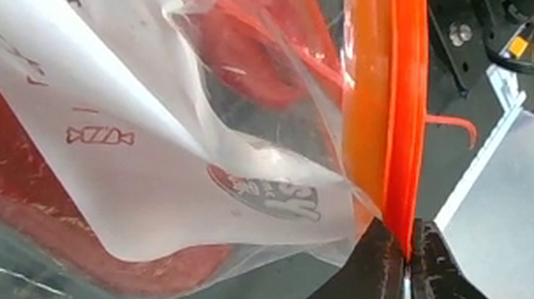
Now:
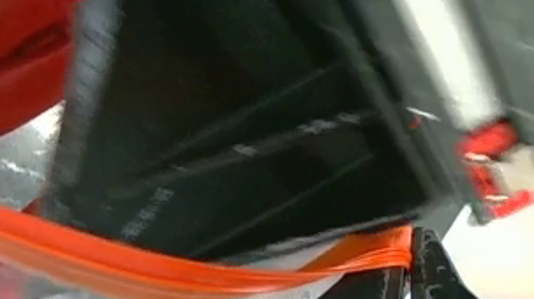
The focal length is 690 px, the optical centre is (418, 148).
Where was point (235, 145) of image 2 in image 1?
moved
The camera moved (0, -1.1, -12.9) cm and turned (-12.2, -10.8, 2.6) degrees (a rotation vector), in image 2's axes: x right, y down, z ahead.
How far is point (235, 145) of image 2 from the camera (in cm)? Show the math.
Match in image 1: it moved, so can't triangulate
Estimated depth ≈ 11.4 cm
